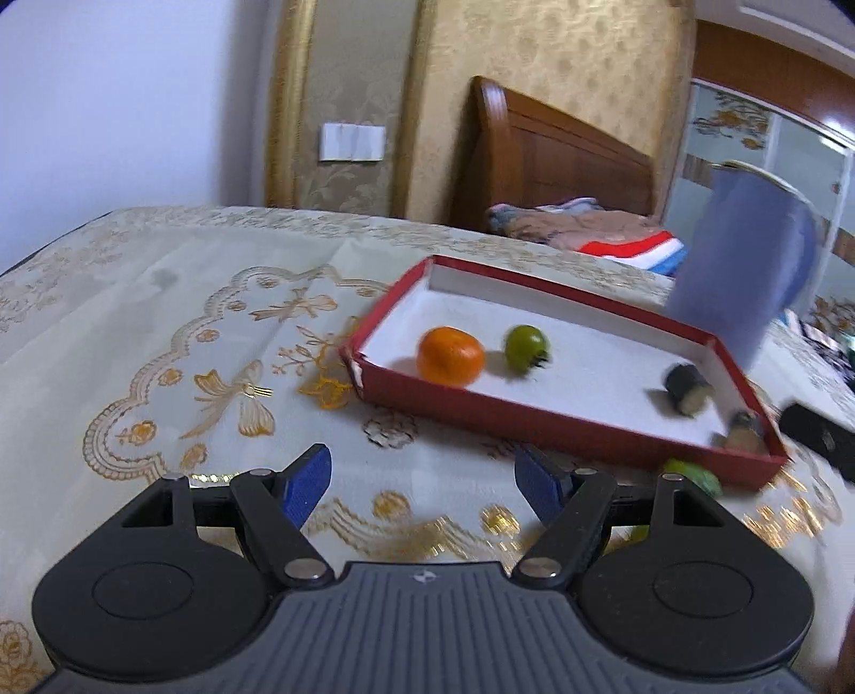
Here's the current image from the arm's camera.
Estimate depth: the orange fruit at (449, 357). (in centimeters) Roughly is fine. about 25 centimeters
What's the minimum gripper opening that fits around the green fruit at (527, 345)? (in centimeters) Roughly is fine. about 3 centimeters
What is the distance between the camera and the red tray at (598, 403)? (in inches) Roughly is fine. about 11 inches
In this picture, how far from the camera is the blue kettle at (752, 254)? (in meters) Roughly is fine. about 0.32 meters
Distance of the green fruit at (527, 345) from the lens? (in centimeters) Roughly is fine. about 28 centimeters
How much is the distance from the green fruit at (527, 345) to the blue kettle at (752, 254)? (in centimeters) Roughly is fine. about 31 centimeters
